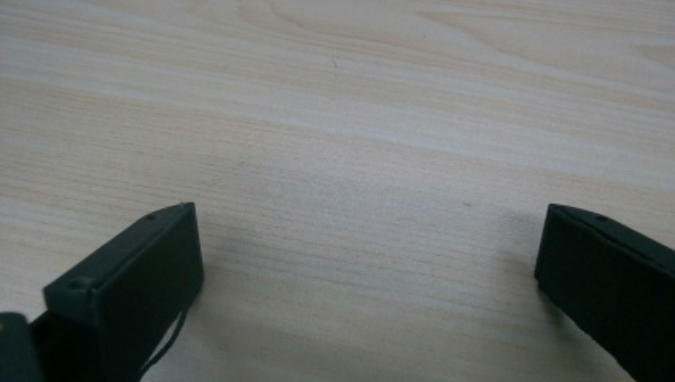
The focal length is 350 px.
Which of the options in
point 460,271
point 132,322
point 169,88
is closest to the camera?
point 132,322

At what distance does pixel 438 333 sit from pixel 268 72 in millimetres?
127

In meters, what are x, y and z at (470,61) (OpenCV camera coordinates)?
(0.062, -0.060, 0.160)

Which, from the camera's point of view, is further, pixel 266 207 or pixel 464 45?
pixel 464 45

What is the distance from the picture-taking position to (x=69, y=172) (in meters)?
0.14

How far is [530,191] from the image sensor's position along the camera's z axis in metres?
0.13

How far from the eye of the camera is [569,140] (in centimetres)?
14.0

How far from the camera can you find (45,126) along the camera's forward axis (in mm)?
144

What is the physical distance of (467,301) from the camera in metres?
0.11

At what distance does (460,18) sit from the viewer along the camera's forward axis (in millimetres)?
173

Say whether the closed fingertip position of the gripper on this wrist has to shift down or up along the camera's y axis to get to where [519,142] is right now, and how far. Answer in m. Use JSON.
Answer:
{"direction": "up", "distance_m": 0.026}

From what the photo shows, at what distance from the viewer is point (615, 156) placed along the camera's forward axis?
0.14 metres

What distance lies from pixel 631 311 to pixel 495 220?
62 millimetres

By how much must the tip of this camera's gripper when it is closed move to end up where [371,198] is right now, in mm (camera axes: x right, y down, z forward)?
(4, -4, 17)

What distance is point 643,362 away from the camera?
6.4 cm

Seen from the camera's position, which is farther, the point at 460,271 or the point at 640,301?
the point at 460,271

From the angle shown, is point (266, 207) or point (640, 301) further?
point (266, 207)

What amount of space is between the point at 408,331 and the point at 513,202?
0.203ft

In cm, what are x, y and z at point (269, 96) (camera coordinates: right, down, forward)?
(-2.9, -4.1, 15.0)

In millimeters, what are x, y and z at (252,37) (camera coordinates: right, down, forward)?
(-41, -74, 167)

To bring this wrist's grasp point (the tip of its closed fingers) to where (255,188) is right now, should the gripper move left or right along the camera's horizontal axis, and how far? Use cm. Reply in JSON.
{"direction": "left", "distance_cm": 4.0}

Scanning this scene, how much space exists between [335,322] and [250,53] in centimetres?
12.5

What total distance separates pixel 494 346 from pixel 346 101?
0.11 m

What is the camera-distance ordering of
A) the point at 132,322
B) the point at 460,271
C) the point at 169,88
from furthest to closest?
the point at 169,88 → the point at 460,271 → the point at 132,322

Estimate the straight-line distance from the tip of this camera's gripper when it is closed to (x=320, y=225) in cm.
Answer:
2.0

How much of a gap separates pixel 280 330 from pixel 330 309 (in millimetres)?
17

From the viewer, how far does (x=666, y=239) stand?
12.2 centimetres
